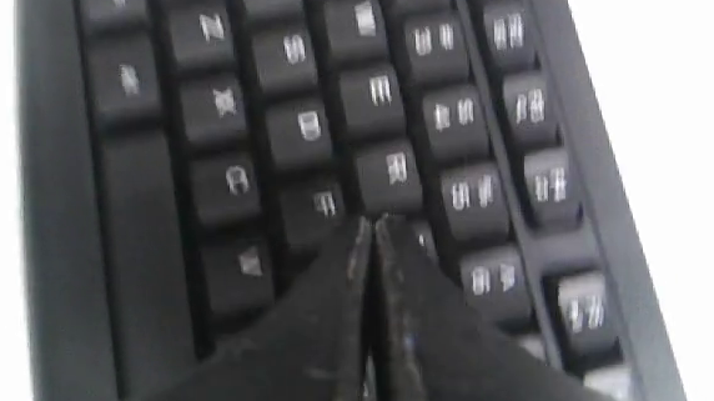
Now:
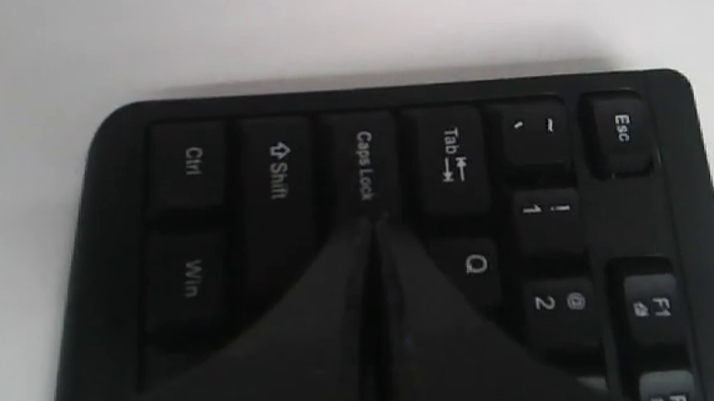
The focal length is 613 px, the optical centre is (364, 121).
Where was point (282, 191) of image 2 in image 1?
out of view
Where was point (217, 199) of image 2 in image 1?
out of view
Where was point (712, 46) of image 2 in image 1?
out of view
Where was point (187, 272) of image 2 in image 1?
out of view
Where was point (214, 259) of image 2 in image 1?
out of view
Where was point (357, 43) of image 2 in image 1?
out of view
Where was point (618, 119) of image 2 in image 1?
out of view
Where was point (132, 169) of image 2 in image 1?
out of view
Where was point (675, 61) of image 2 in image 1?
out of view
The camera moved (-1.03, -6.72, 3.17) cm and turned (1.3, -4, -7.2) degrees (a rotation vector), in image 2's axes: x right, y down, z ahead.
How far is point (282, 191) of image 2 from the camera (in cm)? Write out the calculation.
Same point in image 1: out of view, so can't triangulate
Depth: about 12.9 cm
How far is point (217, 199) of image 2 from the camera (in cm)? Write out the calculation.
Same point in image 1: out of view, so can't triangulate
Depth: about 12.9 cm
